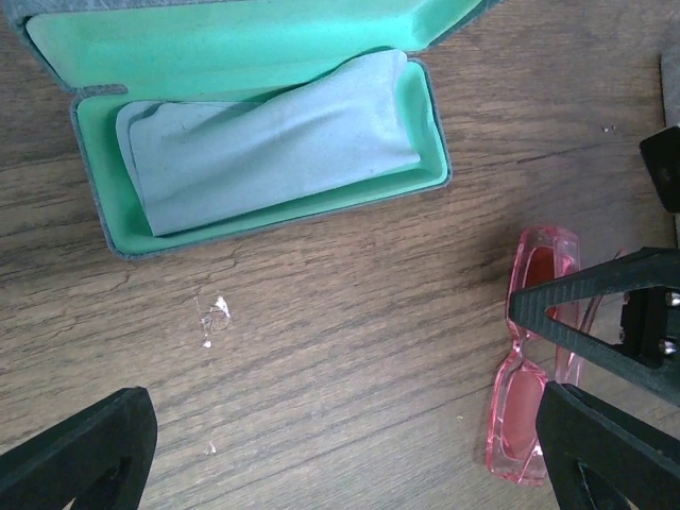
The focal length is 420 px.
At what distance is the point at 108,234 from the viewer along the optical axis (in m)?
0.159

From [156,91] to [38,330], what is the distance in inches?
4.18

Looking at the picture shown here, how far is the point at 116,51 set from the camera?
14.4 centimetres

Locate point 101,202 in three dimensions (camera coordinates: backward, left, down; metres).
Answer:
(-0.157, 0.093, -0.021)

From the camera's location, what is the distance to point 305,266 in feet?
0.666

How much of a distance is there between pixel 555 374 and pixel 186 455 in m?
0.216

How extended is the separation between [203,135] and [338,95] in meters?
0.063

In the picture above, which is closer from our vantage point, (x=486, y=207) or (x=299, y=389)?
(x=299, y=389)

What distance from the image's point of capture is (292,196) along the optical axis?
0.626 feet

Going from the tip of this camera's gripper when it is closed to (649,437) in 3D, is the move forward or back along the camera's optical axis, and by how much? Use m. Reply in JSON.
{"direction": "back", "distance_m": 0.030}

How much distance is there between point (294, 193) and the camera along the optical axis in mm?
191

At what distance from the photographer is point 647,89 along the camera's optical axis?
0.967 feet

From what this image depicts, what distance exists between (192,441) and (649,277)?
0.210 meters

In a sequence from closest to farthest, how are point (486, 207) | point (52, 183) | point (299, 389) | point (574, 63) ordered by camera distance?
point (52, 183) < point (299, 389) < point (486, 207) < point (574, 63)

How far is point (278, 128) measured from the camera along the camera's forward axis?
0.187m

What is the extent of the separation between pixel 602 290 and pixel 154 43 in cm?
20.9

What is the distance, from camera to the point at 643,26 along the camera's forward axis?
0.294 metres

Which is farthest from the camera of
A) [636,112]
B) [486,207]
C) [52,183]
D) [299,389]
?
[636,112]

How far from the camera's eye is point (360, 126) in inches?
8.03

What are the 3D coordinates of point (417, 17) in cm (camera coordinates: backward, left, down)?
(-19.3, -3.4, -11.3)

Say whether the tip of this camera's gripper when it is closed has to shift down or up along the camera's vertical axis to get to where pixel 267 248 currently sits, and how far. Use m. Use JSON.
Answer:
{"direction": "up", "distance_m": 0.040}

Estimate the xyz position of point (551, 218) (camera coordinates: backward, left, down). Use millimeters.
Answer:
(-260, -130, -25)

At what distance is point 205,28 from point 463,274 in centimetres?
17.3

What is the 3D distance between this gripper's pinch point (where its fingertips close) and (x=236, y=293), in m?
0.110

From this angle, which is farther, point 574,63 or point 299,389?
point 574,63

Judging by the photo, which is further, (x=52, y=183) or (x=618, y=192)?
(x=618, y=192)

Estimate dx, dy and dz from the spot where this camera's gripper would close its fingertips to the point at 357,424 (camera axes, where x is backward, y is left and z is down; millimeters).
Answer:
(-116, -6, 50)
